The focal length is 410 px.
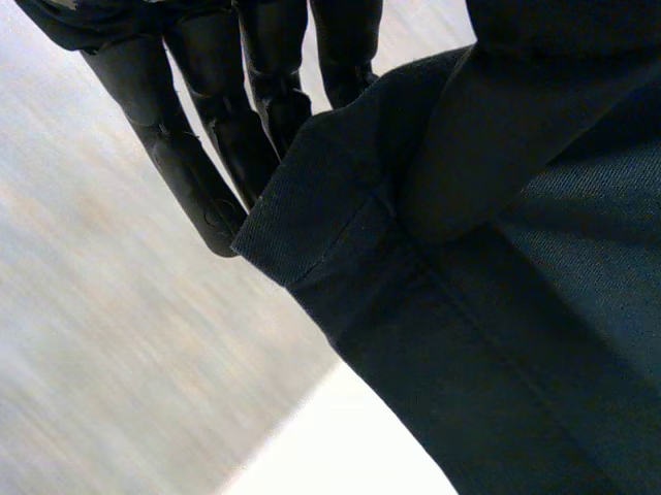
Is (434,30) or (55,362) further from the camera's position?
(434,30)

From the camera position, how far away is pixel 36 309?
19.16 inches

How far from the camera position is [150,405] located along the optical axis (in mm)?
526

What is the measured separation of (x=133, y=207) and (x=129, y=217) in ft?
0.043

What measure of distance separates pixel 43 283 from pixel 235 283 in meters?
0.231

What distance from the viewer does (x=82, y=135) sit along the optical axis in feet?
1.674

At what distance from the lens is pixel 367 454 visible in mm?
463

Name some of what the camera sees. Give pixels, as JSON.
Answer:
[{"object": "cloth", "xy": [496, 341]}]

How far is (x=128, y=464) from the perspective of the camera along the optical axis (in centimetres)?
51.4

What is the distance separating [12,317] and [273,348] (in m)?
0.320

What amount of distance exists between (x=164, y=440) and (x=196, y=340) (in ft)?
0.443

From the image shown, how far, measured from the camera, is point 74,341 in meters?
0.499

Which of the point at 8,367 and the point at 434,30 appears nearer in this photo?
the point at 8,367

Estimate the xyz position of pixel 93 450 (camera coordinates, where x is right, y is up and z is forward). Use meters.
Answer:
(-0.297, -0.249, 0.501)

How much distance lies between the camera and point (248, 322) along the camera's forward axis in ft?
1.882

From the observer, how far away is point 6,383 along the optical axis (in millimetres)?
474

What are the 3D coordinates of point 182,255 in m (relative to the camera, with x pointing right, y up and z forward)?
(-0.201, -0.006, 0.545)
